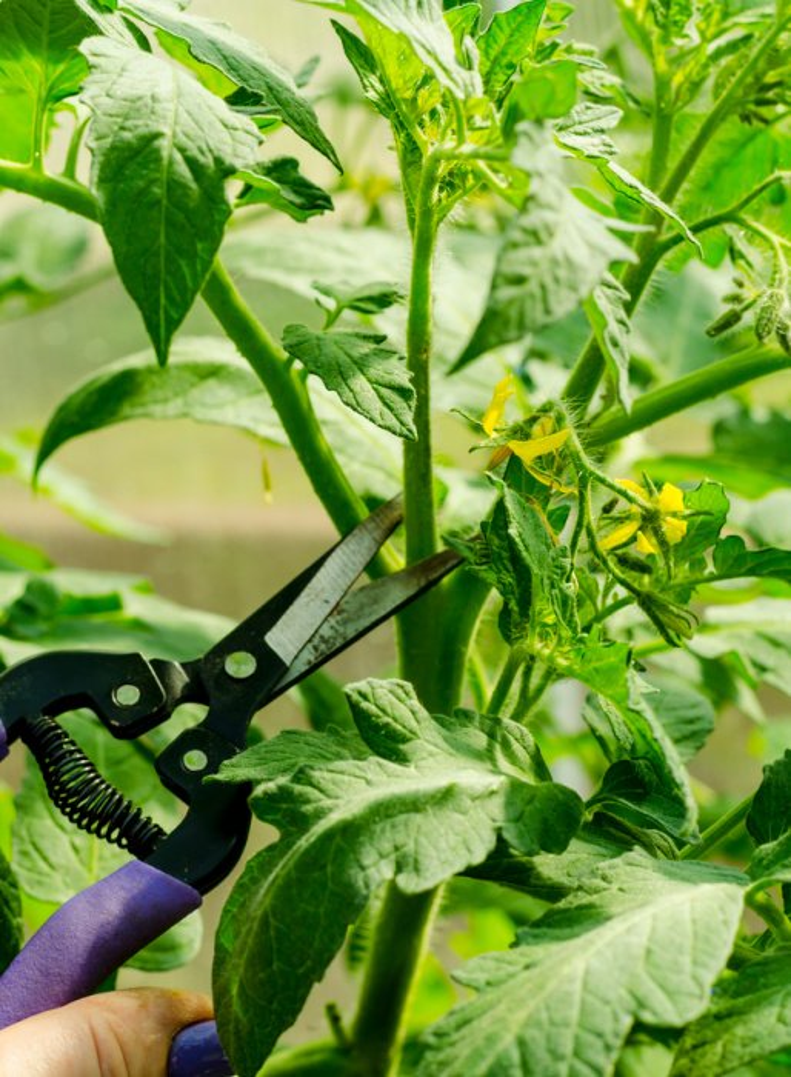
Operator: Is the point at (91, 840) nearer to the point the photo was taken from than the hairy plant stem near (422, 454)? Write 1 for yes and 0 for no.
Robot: 0
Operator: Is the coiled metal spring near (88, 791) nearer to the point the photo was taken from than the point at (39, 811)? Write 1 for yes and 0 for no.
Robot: 1
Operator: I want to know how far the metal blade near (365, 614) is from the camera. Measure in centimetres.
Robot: 35.0 cm.
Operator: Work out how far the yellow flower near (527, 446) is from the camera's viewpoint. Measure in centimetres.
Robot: 31.1 cm.
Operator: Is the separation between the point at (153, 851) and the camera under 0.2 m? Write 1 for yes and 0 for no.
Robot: 0
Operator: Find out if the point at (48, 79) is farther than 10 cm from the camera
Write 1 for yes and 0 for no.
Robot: 1
